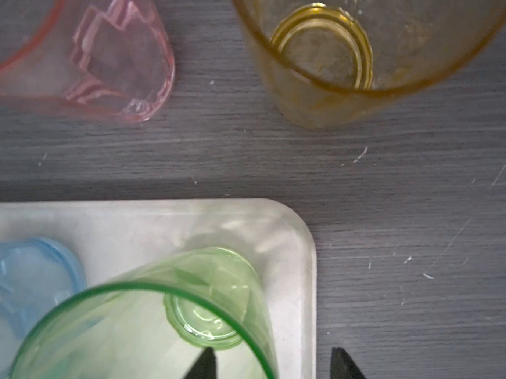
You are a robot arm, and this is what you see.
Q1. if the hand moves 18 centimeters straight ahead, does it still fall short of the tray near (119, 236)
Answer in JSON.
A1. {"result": false}

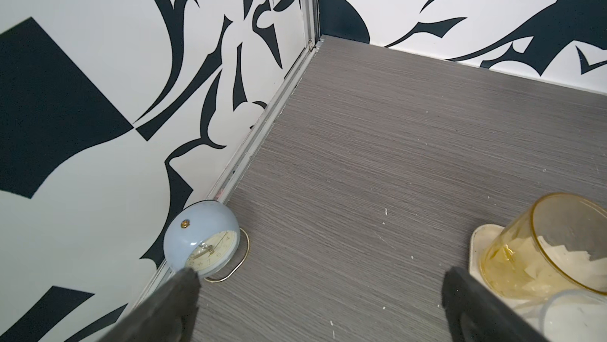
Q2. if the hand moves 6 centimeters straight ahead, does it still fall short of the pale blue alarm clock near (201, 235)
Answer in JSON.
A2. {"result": true}

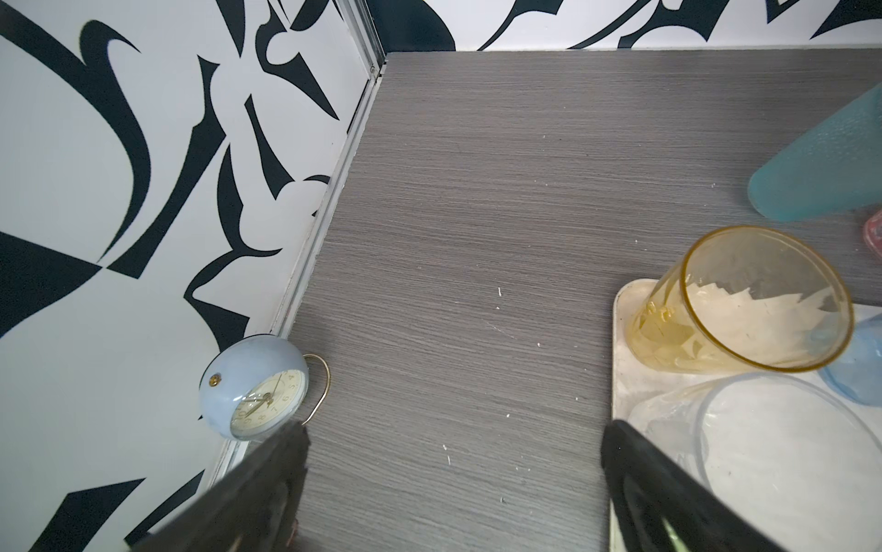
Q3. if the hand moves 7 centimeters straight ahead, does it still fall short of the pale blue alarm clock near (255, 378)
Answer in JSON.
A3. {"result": true}

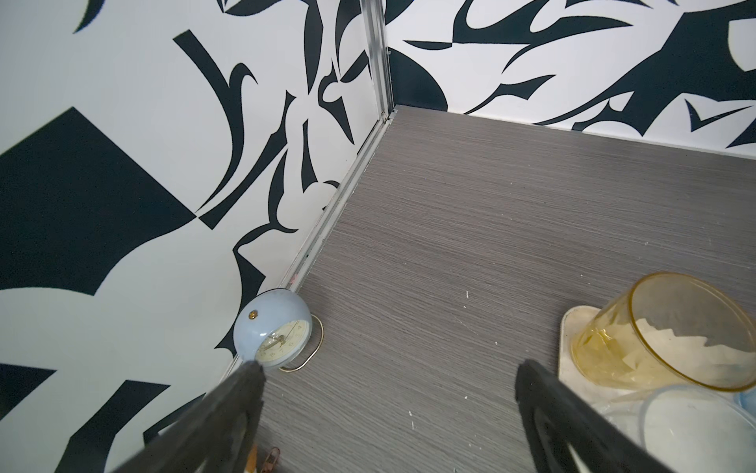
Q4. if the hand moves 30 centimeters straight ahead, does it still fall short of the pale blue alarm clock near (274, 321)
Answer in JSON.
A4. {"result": false}

